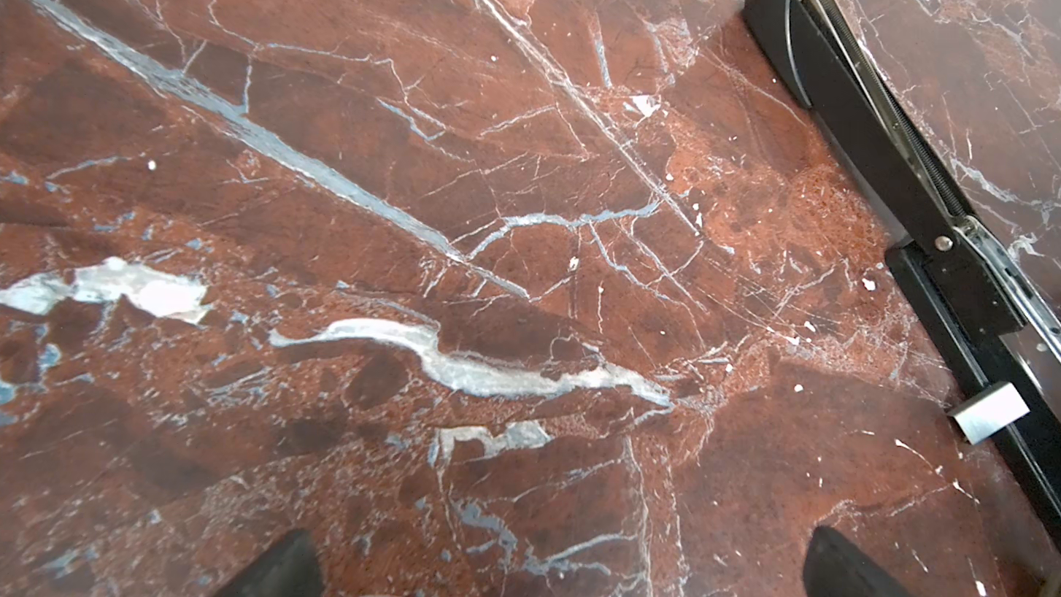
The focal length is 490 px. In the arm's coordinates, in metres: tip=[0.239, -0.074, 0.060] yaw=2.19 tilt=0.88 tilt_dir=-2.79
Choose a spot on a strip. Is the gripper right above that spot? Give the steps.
Strip: pixel (989, 411)
Where the gripper would land: (496, 535)
Offset right in the image ~ 0.203 m
Offset up in the image ~ 0.037 m
Image right, in the arm's axes = (cos(yaw), sin(yaw)) = (cos(2.19), sin(2.19)) = (-0.580, 0.814)
Image up, in the arm's axes = (-sin(yaw), cos(yaw)) = (-0.814, -0.580)
Move = offset right * image right + offset up * image up = 0.203 * (-0.580, 0.814) + 0.037 * (-0.814, -0.580) = (-0.148, 0.144) m
New position = tip + move = (0.239, -0.074) + (-0.148, 0.144) = (0.091, 0.070) m
Distance to move = sqrt((-0.148)**2 + 0.144**2) = 0.206 m
Lined up (within 0.02 m)? 0.206 >= 0.02, so no
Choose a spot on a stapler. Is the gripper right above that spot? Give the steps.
Stapler: pixel (869, 98)
Where the gripper would land: (496, 535)
Offset right in the image ~ 0.155 m
Offset up in the image ~ 0.159 m
Image right, in the arm's axes = (cos(yaw), sin(yaw)) = (cos(2.19), sin(2.19)) = (-0.580, 0.814)
Image up, in the arm's axes = (-sin(yaw), cos(yaw)) = (-0.814, -0.580)
Move = offset right * image right + offset up * image up = 0.155 * (-0.580, 0.814) + 0.159 * (-0.814, -0.580) = (-0.219, 0.034) m
New position = tip + move = (0.239, -0.074) + (-0.219, 0.034) = (0.020, -0.040) m
Distance to move = sqrt((-0.219)**2 + 0.034**2) = 0.222 m
Lined up (within 0.02 m)? 0.222 >= 0.02, so no
